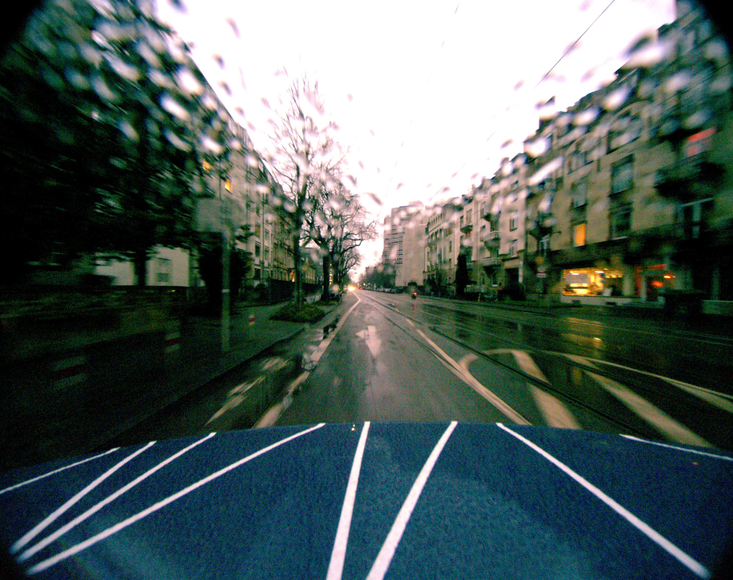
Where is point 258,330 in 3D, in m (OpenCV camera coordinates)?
(-4.13, 1.42, 9.73)

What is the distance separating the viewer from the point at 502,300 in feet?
93.6

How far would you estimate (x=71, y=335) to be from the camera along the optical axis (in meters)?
5.58

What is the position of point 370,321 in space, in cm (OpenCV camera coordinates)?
(15, 142, 1293)

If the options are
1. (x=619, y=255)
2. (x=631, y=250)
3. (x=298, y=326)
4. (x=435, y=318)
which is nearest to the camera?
(x=298, y=326)

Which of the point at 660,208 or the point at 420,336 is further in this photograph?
the point at 660,208

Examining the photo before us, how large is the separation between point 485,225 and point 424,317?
3053cm

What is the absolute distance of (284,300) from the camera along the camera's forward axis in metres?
23.5

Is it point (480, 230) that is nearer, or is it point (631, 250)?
point (631, 250)

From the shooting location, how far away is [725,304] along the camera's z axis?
547 inches

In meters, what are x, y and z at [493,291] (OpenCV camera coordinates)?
(17.20, -0.21, 35.28)

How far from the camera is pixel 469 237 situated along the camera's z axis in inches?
1720

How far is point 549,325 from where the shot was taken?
1172cm

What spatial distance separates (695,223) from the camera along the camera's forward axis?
15.1 meters

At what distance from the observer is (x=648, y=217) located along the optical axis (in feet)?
56.6

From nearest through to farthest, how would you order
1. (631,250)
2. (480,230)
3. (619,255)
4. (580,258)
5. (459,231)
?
(631,250) → (619,255) → (580,258) → (480,230) → (459,231)

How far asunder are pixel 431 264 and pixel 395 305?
43134 millimetres

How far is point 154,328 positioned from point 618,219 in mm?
29269

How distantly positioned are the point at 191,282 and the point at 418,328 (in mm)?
18119

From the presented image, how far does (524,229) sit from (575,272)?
742 centimetres

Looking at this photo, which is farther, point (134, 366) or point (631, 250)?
point (631, 250)

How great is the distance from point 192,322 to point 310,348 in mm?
6903

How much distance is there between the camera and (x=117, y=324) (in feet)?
22.0
